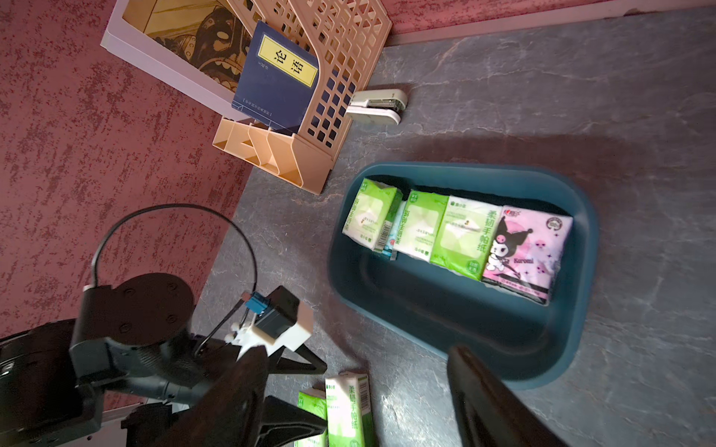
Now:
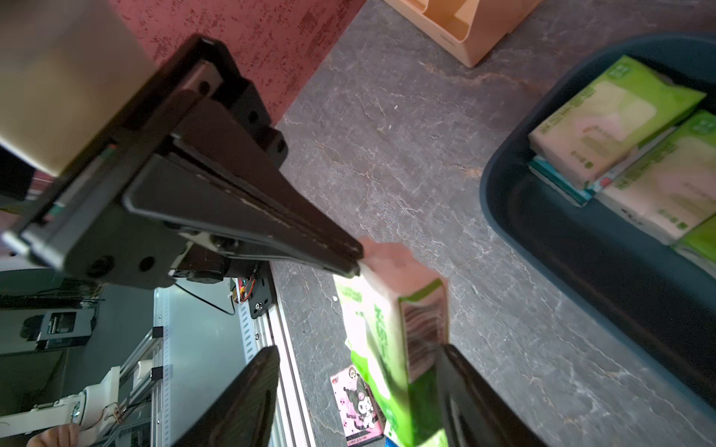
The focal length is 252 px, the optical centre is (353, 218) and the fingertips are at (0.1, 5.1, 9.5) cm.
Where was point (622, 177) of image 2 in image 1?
[397, 236]
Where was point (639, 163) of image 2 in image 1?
[400, 226]
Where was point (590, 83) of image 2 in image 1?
[356, 196]
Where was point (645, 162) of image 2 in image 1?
[402, 224]
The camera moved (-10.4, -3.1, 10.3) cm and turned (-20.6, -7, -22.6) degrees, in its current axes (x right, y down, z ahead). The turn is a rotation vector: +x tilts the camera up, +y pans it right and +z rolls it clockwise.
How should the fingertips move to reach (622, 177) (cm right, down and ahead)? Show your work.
Match in image 1: (397, 236)
Lens distortion: small
Corrected for the turn = (397, 236) rotated by (20.6, 7, 22.6) degrees = (438, 168)
Shift in x = 438 - 622 = -184 px
Pixels from centre = 438 - 353 = 85 px
Depth = (focal length * move right - pixels from centre * move ahead) / shift = (252 * (-10.4) - 85 * 10.3) / (-184) = (-2620.8 - 875.5) / (-184) = -3496.3 / (-184) = 19.0 cm
Right of the camera ~ 20.5 cm
Down from the camera ~ -2.9 cm
Offset = (right, down, depth) - fingertips = (20.5, -2.9, 19.0) - (0.1, 5.1, 9.5) = (20.4, -8.0, 9.5) cm
Would the fingertips close on that exact spot? no
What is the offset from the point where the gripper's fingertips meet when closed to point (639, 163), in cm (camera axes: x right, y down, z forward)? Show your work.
Match in image 1: (400, 226)
Lens distortion: small
Corrected for the turn = (400, 226) rotated by (20.6, 7, 22.6) degrees = (446, 159)
Shift in x = 446 - 639 = -193 px
Pixels from centre = 446 - 353 = 93 px
Depth = (focal length * move right - pixels from centre * move ahead) / shift = (252 * (-10.4) - 93 * 10.3) / (-193) = (-2620.8 - 957.9) / (-193) = -3578.7 / (-193) = 18.5 cm
Right of the camera ~ 21.2 cm
Down from the camera ~ -3.8 cm
Offset = (right, down, depth) - fingertips = (21.2, -3.8, 18.5) - (0.1, 5.1, 9.5) = (21.1, -8.9, 9.0) cm
Would the fingertips close on that exact spot? no
